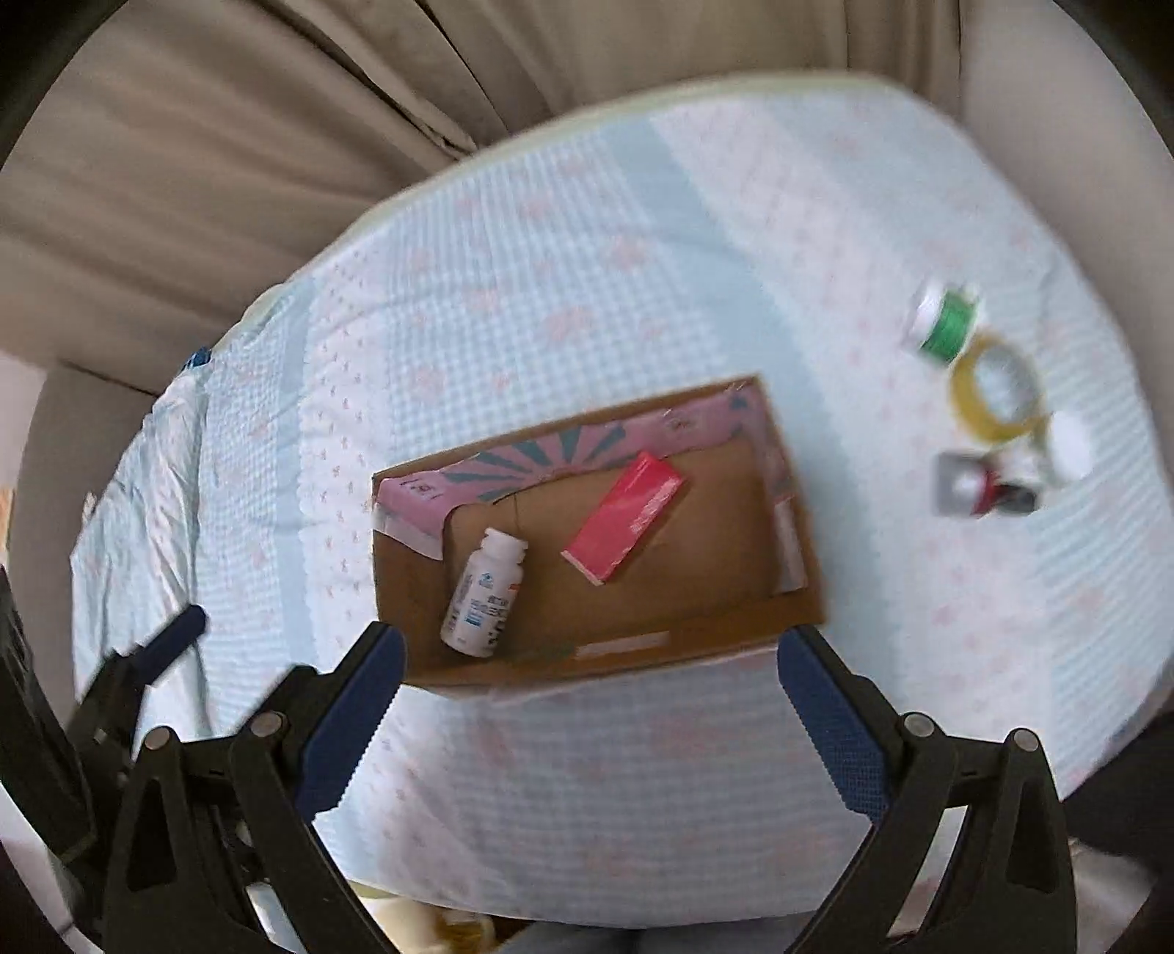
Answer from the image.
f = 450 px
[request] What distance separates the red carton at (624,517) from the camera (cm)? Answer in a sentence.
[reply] In camera coordinates, the red carton at (624,517) has a depth of 33.9 centimetres.
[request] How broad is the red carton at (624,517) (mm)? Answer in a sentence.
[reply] The span of the red carton at (624,517) from edge to edge is 43 millimetres.
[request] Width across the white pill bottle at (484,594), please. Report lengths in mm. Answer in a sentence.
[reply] In reality, the white pill bottle at (484,594) is 49 millimetres wide.
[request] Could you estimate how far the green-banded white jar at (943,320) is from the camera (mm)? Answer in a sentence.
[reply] Looking through the camera, the green-banded white jar at (943,320) is about 270 millimetres away.
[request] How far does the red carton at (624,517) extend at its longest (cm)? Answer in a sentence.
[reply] Measured end to end, the red carton at (624,517) is approximately 10.6 centimetres.
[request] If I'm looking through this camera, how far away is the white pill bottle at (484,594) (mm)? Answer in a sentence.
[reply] The camera is separated from the white pill bottle at (484,594) by 357 millimetres.
